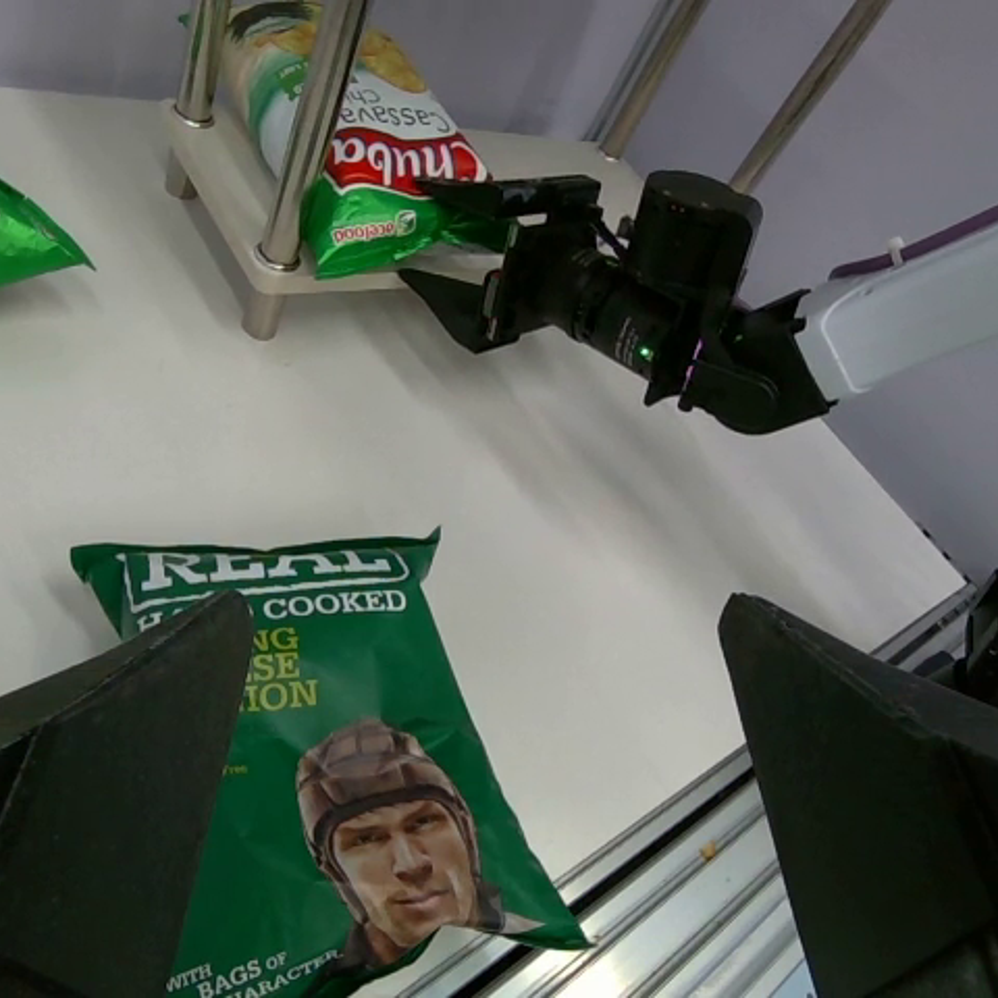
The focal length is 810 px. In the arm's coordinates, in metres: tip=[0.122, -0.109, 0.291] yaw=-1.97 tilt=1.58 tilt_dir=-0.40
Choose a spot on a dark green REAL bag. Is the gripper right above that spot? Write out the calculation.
Dark green REAL bag: at (366, 832)
Going straight down, the gripper lands at: (255, 911)
Error right in the image ≈ 0.039 m
Error up in the image ≈ 0.034 m
Image right, in the arm's axes = (cos(yaw), sin(yaw)) = (cos(-1.97), sin(-1.97)) = (-0.389, -0.921)
Image up, in the arm's axes = (-sin(yaw), cos(yaw)) = (0.921, -0.389)
Move = error right × image right + error up × image up = 0.039 × (-0.389, -0.921) + 0.034 × (0.921, -0.389) = (0.016, -0.049) m
Target = tip + move = (0.122, -0.109) + (0.016, -0.049) = (0.138, -0.158) m
Length of the move = √(0.016² + (-0.049)²) = 0.052 m
Lined up (within 0.02 m)? 0.052 ≥ 0.02, so no
